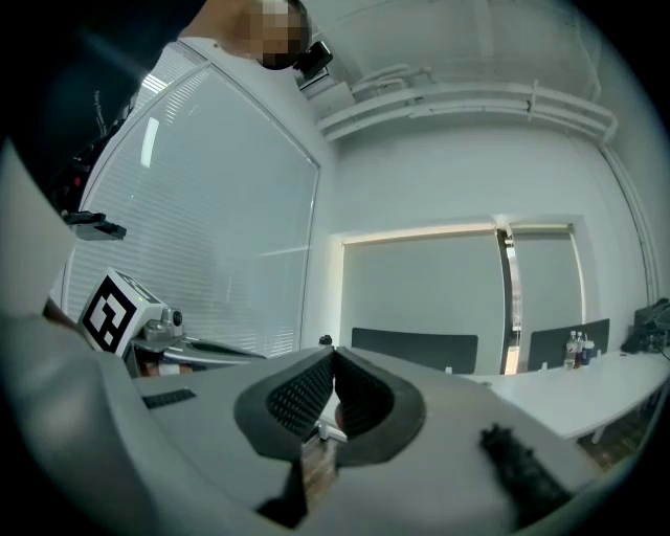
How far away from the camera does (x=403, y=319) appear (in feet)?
3.67

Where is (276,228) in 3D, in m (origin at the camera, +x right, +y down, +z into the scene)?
(-0.380, -0.242, 0.949)

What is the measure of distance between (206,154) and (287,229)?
0.65 m

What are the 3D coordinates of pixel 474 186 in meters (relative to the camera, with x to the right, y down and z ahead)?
(1.101, -0.642, 0.946)

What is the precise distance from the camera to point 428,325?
1.02 metres

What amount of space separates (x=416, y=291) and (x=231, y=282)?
3.961 ft

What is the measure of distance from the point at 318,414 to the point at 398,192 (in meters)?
1.50

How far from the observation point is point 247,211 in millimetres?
783

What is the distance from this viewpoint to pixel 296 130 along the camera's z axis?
3.622ft

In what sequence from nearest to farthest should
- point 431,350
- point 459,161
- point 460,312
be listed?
point 431,350, point 460,312, point 459,161

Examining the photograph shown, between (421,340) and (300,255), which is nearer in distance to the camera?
(421,340)

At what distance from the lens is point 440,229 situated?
1.13 meters

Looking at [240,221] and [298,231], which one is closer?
[240,221]

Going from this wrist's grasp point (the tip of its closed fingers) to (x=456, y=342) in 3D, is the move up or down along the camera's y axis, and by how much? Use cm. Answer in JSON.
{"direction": "down", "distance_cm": 39.6}

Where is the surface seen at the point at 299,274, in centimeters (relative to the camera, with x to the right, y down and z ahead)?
(-26.1, 5.5, 109.3)

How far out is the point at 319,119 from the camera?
131.8cm

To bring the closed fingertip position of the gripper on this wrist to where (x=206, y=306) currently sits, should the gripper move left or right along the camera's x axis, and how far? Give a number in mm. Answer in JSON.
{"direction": "left", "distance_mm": 577}

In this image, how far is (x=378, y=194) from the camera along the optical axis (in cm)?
134.1

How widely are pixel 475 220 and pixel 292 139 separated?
1.58 meters

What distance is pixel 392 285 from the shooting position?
1.23m

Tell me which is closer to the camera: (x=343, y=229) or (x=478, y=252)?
(x=478, y=252)

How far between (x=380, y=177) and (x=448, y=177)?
0.62 m

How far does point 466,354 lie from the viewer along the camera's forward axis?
2.309 ft

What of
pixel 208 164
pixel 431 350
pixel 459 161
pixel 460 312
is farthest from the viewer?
pixel 459 161

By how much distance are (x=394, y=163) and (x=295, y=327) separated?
1696 millimetres

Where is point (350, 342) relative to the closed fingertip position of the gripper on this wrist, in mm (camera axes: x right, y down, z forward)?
(119, 594, 1161)

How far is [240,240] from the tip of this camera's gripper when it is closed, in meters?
0.83
